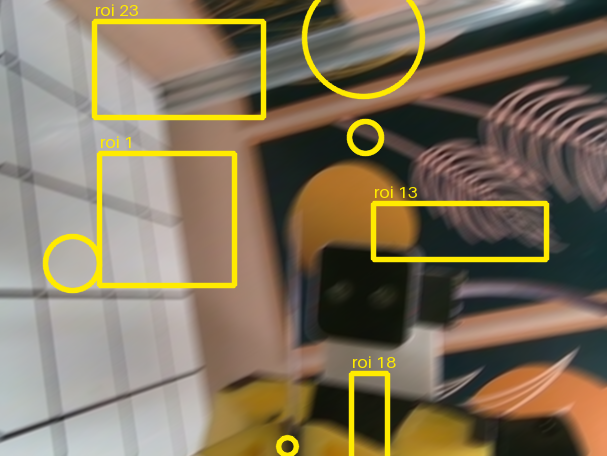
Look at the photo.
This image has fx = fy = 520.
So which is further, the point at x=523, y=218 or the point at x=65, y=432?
the point at x=523, y=218
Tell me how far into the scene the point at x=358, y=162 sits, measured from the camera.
75.6 cm
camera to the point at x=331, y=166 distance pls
76.2 cm
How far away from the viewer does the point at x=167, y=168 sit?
71.9 cm
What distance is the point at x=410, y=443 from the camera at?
13.7 cm
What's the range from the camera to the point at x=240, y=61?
77.1 cm
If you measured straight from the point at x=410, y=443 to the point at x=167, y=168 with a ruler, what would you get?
63.6 cm
